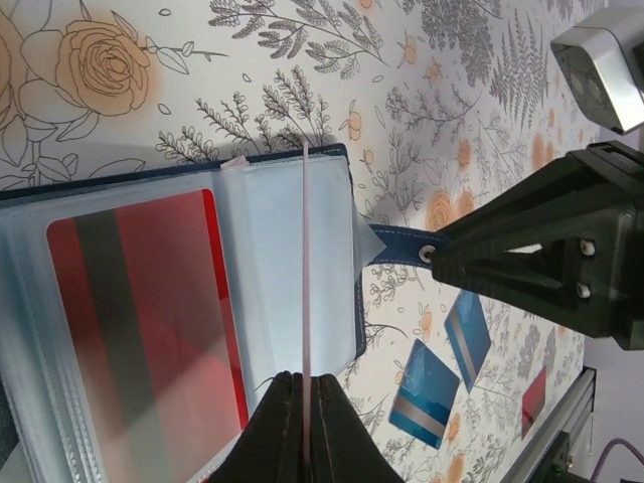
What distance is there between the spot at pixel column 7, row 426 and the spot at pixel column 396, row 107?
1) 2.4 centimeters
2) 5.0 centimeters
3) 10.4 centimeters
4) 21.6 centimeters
4
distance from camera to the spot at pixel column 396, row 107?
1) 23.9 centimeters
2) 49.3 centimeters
1
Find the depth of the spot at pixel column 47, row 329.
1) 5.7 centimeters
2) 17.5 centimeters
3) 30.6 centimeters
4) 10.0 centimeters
4
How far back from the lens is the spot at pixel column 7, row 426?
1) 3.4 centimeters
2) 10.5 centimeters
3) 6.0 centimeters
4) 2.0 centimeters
2
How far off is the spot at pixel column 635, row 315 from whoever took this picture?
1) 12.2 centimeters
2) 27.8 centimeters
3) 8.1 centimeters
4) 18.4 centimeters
4
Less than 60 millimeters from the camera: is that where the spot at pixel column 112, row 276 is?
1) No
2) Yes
1
